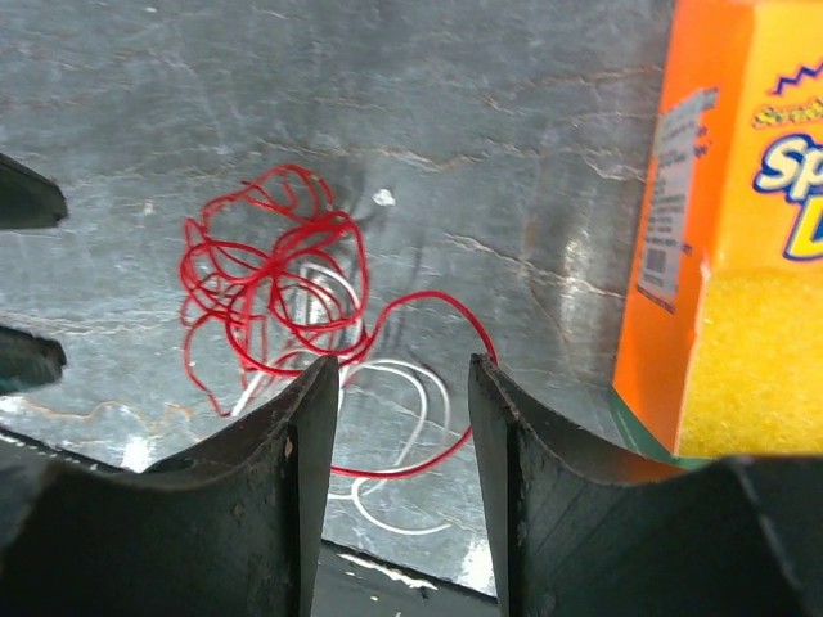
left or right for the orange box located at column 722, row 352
right
